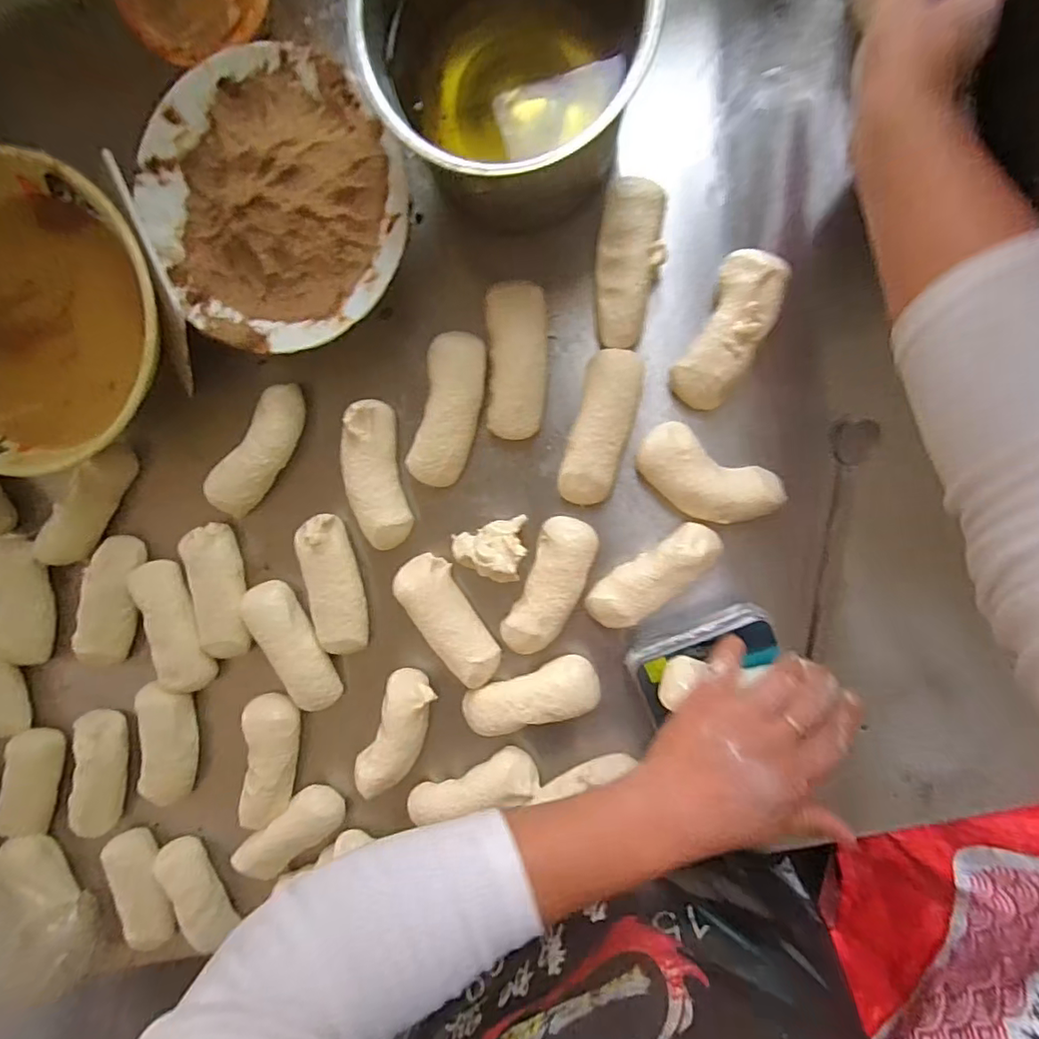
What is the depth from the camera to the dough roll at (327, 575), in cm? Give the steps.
Edge pixels: (316, 515), (349, 654)
Real span across the view ≈ 11.6 cm
Apparent span = √((349 - 316)² + (654 - 515)²) = 143 px
Focal length ≈ 540 px
Depth = focal length · real span / apparent span = 540 · 11.6 / 143 = 43.8 cm
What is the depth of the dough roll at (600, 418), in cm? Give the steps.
Edge pixels: (623, 350), (580, 506)
Real span across the view ≈ 11.7 cm
Apparent span = √((623 - 580)² + (506 - 350)²) = 162 px
Depth = focal length · real span / apparent span = 540 · 11.7 / 162 = 39.0 cm
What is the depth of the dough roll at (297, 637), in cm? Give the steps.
Edge pixels: (256, 585), (325, 709)
Real span across the view ≈ 11.6 cm
Apparent span = √((325 - 256)² + (709 - 585)²) = 142 px
Depth = focal length · real span / apparent span = 540 · 11.6 / 142 = 44.1 cm
